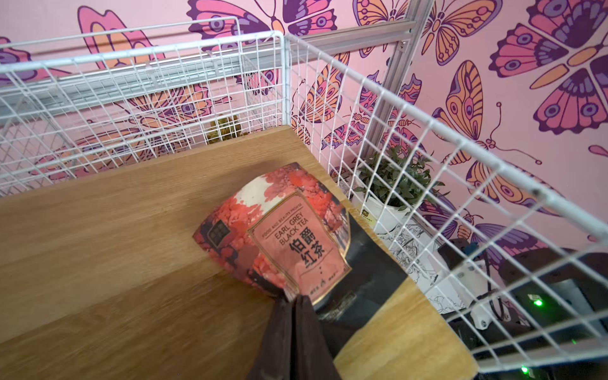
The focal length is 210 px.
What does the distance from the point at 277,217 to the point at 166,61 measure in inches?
12.37

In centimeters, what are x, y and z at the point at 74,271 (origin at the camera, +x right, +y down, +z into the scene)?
(-11.7, 3.9, 10.4)

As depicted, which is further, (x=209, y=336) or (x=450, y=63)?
(x=450, y=63)

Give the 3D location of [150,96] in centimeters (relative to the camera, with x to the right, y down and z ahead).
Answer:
(-25.6, -14.5, 34.1)

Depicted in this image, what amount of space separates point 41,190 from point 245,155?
0.453 ft

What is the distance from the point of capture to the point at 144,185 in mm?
144

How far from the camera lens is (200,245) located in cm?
11.1

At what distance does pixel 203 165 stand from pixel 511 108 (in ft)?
1.731

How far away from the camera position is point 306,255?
0.098 meters

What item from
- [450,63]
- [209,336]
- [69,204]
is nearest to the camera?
[209,336]

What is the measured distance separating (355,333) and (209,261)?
7.8cm

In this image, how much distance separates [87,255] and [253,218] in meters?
0.093

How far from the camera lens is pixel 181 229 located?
12.4 centimetres

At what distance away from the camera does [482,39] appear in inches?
15.82

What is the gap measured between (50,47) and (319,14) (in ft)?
1.337

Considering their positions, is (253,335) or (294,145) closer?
(253,335)

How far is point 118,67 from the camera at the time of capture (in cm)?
28.9

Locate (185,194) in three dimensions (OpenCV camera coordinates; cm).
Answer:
(-8.1, 0.3, 14.1)

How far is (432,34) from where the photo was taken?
1.518 ft

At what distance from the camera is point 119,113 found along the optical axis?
329 mm

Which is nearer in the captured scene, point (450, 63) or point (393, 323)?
point (393, 323)

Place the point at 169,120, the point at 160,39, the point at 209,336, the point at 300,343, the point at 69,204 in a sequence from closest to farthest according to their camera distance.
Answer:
the point at 300,343 < the point at 209,336 < the point at 69,204 < the point at 160,39 < the point at 169,120

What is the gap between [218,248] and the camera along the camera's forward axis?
0.344 feet
